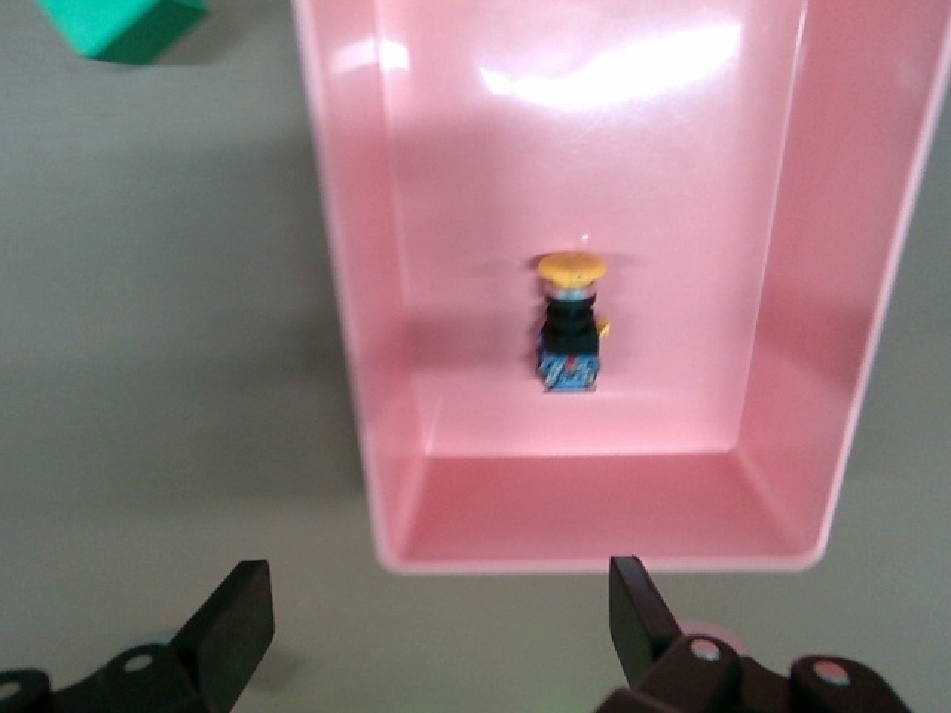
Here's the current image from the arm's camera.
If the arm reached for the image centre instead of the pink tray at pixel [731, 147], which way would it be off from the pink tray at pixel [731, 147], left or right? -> left
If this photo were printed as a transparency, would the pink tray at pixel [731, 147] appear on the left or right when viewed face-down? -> left
